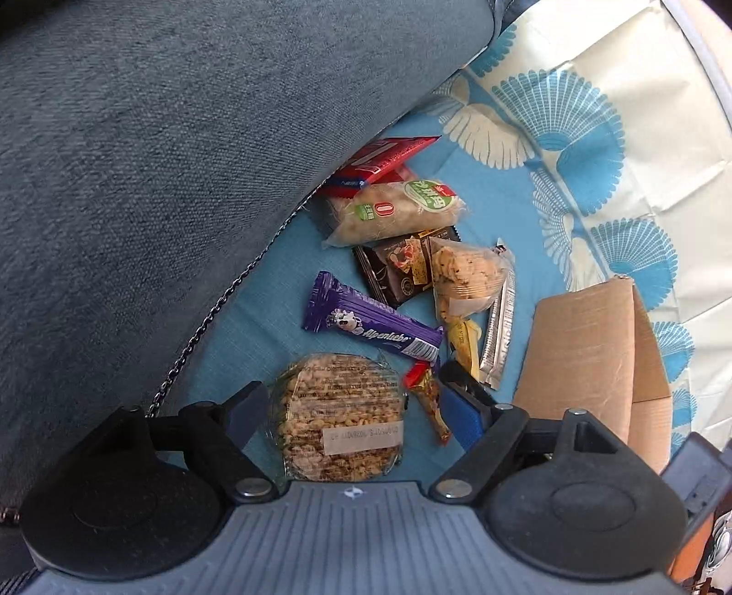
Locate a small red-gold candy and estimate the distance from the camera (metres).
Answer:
[427, 398], 0.252 metres

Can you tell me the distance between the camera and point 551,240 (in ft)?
1.490

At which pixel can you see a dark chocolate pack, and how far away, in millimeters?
(393, 270), 253 millimeters

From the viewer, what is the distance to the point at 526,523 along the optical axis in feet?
0.151

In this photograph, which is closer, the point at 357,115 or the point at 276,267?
the point at 357,115

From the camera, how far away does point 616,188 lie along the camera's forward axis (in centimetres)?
42.3

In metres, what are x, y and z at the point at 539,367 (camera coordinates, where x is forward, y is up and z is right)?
(0.330, -0.066, 0.201)

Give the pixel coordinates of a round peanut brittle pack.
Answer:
(336, 417)

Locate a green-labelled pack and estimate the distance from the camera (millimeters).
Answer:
(393, 211), 244 millimeters

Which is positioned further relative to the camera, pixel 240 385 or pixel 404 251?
pixel 404 251

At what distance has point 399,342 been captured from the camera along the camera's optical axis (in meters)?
0.238

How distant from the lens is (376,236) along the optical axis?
25.2cm

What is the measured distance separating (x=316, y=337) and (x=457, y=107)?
38.5cm

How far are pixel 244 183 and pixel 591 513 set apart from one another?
0.384 feet

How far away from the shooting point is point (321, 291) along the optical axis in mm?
219

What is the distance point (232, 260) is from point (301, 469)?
0.089 m

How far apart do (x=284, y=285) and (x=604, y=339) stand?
313 millimetres

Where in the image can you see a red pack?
(384,155)

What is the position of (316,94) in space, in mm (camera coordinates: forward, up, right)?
(96, 70, -13)

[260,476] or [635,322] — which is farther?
[635,322]

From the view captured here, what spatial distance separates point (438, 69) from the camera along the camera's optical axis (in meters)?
0.204

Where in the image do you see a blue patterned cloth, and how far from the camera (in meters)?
(498,196), 0.396 meters

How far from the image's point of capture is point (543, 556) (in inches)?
1.48
